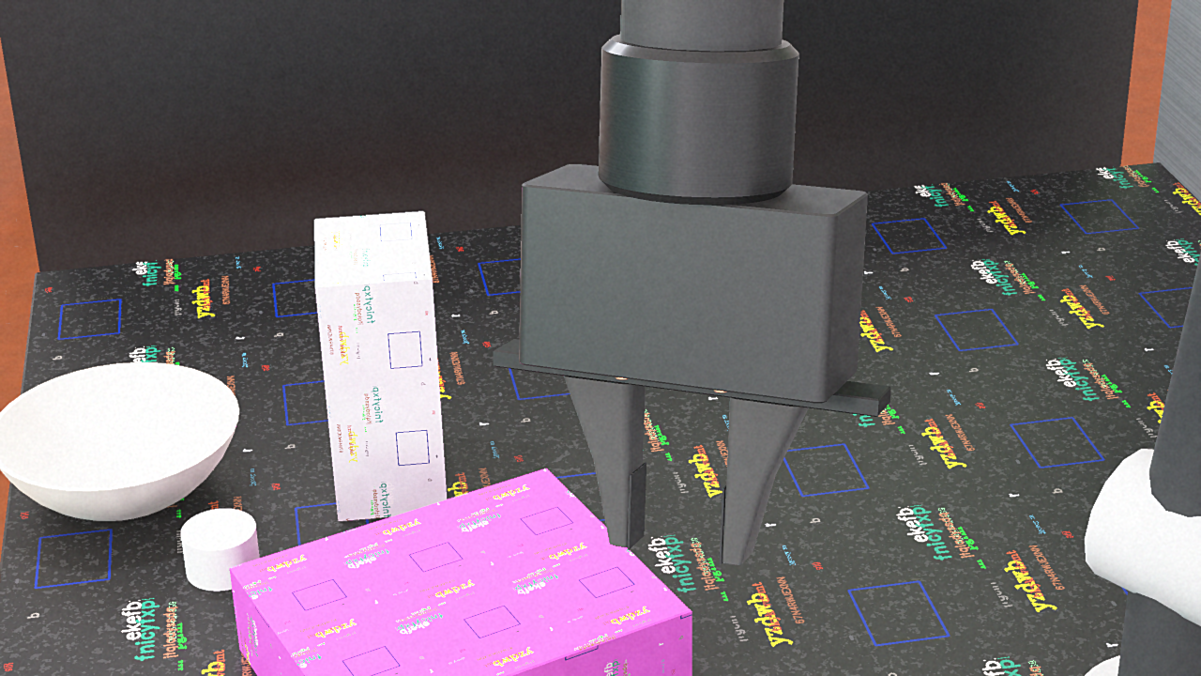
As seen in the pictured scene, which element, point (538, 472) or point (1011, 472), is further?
point (1011, 472)

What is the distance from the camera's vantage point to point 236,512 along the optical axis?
1.216m

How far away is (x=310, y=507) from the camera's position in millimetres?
1270

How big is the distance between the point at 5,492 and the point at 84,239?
4.844 feet

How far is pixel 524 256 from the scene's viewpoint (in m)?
0.684

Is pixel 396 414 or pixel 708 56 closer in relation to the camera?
pixel 708 56

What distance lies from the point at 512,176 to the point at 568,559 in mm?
649

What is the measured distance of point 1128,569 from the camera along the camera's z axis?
3.227ft

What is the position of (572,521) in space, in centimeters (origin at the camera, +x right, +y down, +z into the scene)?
(-1.5, 10.1, 115.1)

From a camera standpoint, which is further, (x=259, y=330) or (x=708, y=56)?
(x=259, y=330)

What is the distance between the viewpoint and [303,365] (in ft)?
4.673

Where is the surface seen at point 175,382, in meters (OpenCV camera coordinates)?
(-0.270, 0.028, 1.330)

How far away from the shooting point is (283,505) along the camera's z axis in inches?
50.11

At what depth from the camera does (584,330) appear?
0.682 m

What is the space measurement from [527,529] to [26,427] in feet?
1.163

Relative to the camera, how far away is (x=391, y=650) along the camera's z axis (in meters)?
1.053

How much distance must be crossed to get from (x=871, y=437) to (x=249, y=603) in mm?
430
